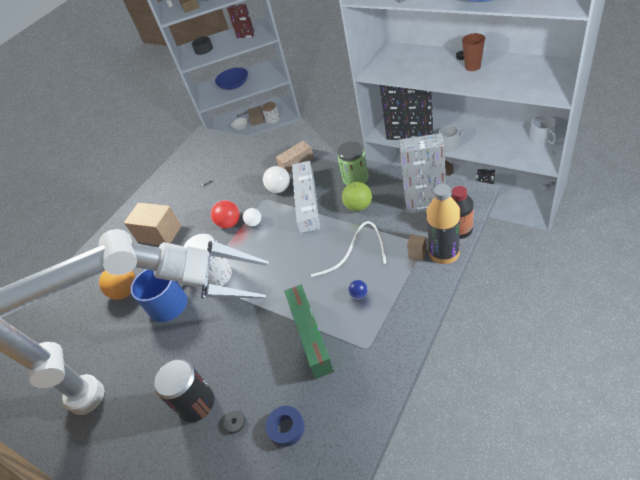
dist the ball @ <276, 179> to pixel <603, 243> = 148 cm
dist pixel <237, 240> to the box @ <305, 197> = 19 cm
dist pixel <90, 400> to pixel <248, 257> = 41 cm
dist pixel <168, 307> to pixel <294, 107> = 220 cm
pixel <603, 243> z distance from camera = 206 cm
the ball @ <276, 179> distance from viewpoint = 127 cm
